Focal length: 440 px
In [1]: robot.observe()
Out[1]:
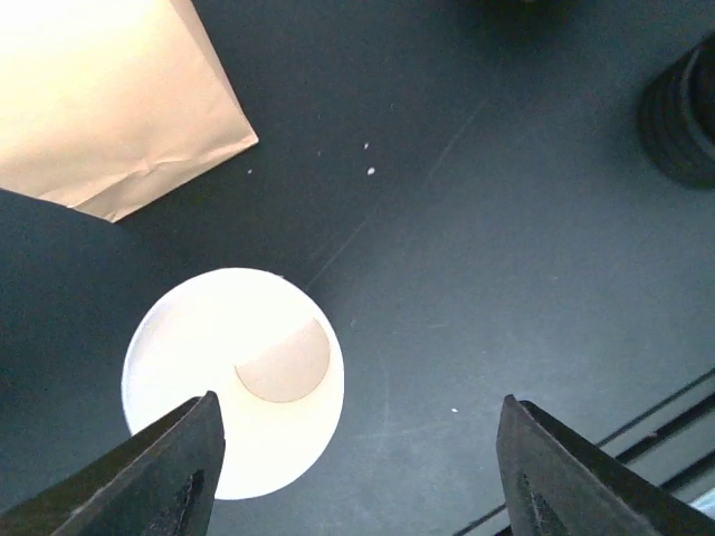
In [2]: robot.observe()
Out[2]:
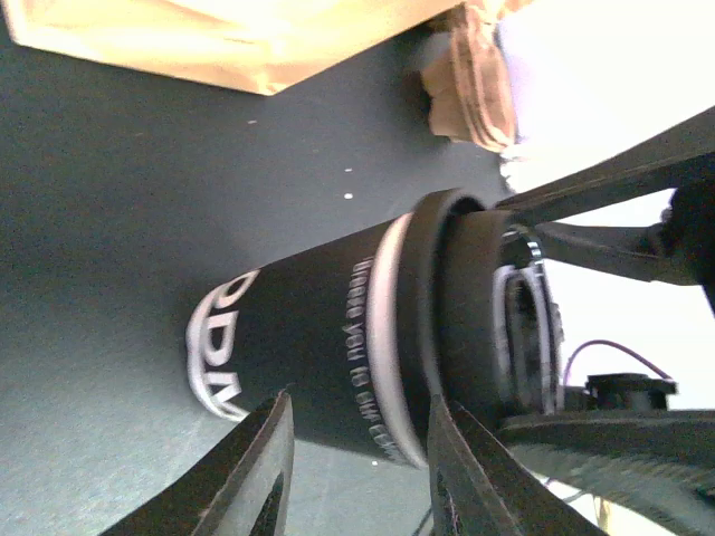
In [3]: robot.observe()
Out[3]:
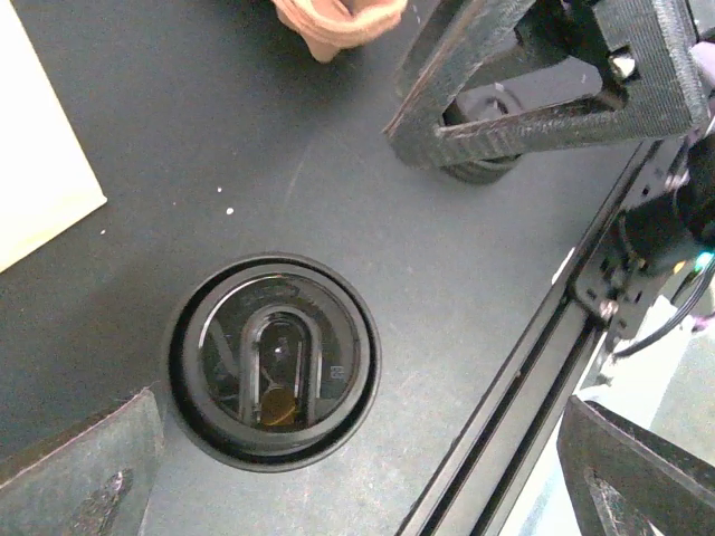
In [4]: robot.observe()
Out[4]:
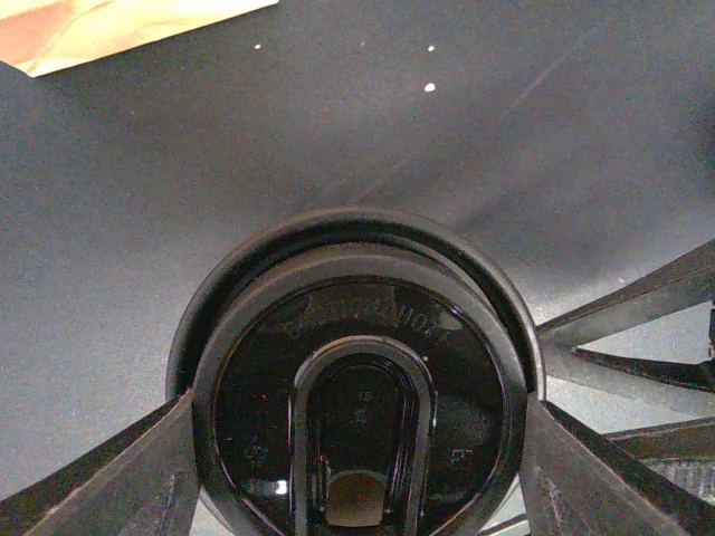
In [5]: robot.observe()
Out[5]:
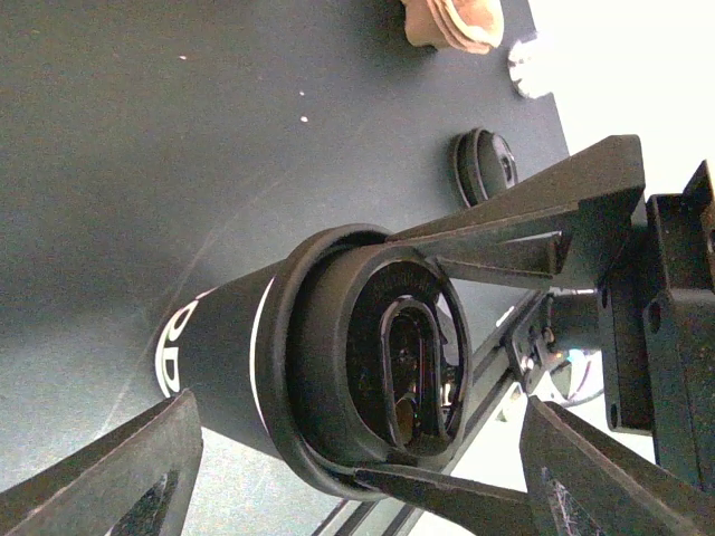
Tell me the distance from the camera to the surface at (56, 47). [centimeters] 18.5
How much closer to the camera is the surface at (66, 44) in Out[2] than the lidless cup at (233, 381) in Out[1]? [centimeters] 12.3
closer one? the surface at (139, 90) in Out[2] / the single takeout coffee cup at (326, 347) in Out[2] single takeout coffee cup at (326, 347) in Out[2]
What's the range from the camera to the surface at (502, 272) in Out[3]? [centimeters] 36.0
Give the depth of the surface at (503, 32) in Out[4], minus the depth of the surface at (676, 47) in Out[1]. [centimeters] -8.9
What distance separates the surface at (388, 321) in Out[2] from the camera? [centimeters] 10.3
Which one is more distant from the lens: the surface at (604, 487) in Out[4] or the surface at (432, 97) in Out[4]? surface at (432, 97) in Out[4]
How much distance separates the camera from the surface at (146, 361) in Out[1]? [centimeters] 18.0
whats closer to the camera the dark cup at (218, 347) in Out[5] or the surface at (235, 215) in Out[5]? dark cup at (218, 347) in Out[5]
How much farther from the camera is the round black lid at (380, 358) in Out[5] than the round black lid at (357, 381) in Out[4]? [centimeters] 3.2
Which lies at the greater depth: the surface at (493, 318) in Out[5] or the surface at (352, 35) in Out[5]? surface at (493, 318) in Out[5]
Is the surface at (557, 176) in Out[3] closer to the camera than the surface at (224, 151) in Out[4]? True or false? False.
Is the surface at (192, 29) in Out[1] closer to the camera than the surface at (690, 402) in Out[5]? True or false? False.
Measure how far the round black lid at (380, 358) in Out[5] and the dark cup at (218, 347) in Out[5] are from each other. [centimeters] 5.3
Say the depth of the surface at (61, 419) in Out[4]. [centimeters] 20.5
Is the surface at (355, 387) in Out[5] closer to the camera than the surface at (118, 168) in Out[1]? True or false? True.
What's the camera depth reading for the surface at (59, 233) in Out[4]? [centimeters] 19.5
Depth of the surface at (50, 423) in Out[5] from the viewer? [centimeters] 16.7
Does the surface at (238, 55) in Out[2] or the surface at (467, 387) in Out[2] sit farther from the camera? surface at (238, 55) in Out[2]
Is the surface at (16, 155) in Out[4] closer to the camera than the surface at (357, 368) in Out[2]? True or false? False.
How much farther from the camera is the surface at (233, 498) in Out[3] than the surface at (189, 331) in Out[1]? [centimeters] 4.5
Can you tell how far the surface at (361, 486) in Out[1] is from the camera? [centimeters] 27.3
